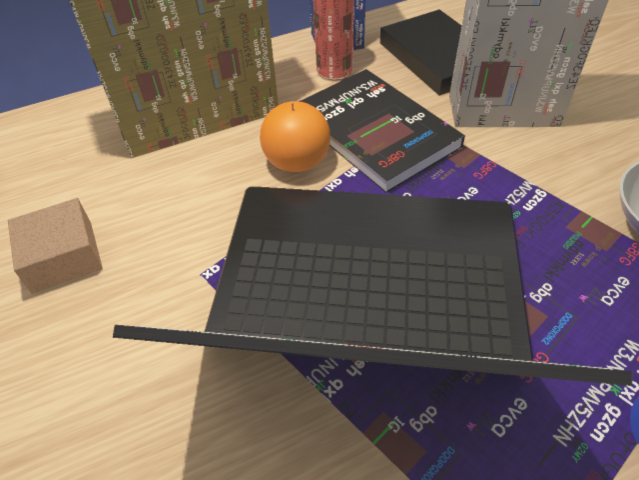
Q1. What's the depth to the box near column 425, row 47?
A1. 78.4 cm.

Q2. What's the depth to the book near column 383, row 129?
A2. 68.1 cm.

Q3. What's the depth to the laptop near column 374, row 285?
A3. 54.0 cm.

Q4. What's the depth to point column 133, row 148?
A4. 68.3 cm.

Q5. What's the depth to point column 47, row 203?
A5. 64.7 cm.

Q6. What's the depth to point column 199, row 304?
A6. 54.8 cm.

